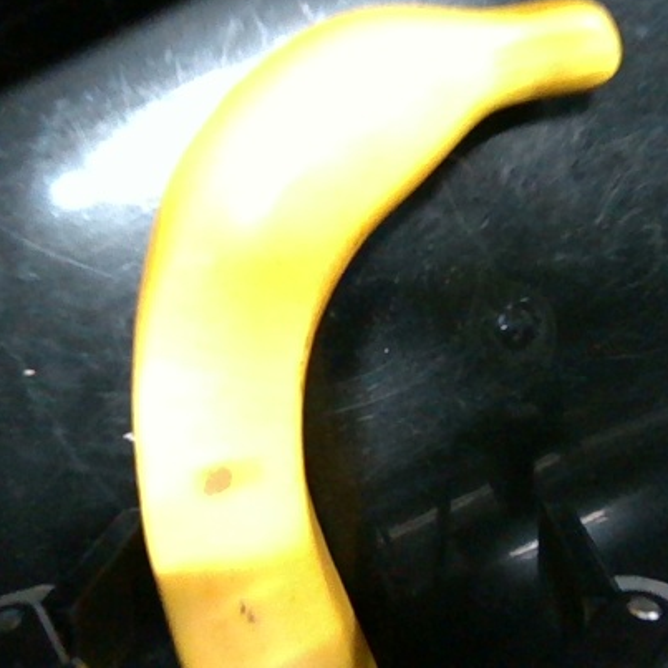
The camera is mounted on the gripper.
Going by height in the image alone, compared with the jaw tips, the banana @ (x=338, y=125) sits higher.
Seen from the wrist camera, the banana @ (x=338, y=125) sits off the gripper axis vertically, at 0.09 meters up.
